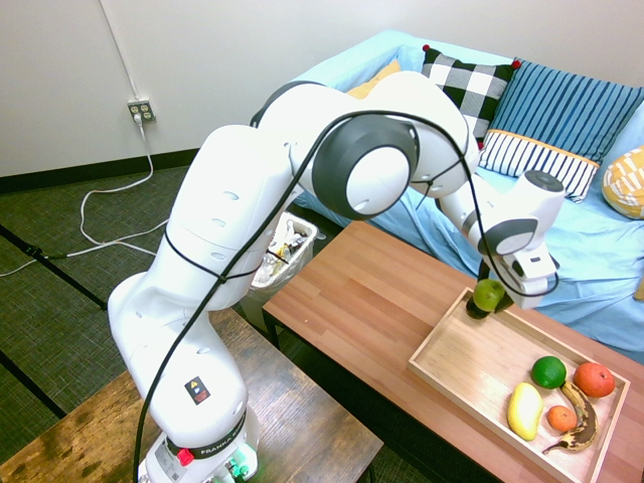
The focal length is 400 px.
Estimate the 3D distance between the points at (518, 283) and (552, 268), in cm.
6.8
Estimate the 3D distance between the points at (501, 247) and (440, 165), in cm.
26.8
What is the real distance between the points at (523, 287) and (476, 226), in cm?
17.4
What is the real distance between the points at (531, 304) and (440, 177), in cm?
42.0
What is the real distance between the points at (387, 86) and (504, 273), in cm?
51.8
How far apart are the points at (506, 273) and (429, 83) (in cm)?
50.1
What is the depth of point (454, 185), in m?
0.516
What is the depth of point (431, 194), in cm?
53.7
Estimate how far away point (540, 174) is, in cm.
67.5
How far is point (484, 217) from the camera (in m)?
0.668
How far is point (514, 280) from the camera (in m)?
0.786
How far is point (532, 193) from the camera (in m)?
0.657
